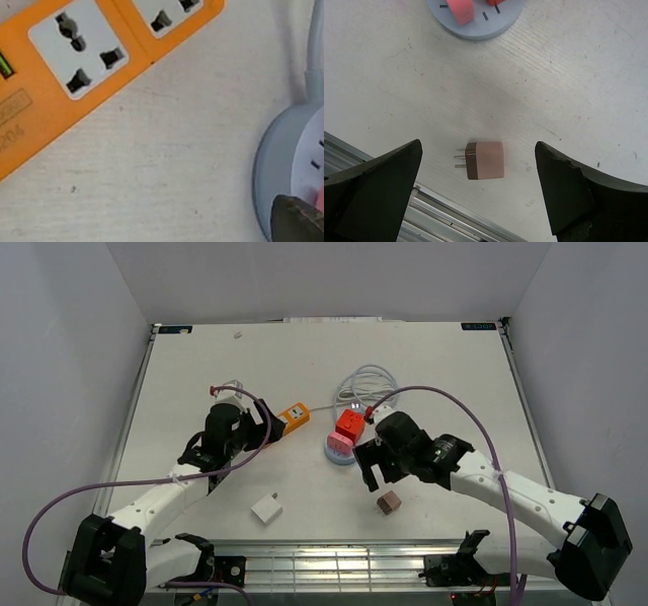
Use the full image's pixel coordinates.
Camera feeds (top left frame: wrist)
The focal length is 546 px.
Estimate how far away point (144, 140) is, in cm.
27.1
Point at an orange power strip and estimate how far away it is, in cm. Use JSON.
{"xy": [54, 58], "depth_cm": 21.8}
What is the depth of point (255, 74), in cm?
30.8
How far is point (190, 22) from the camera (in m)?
0.250
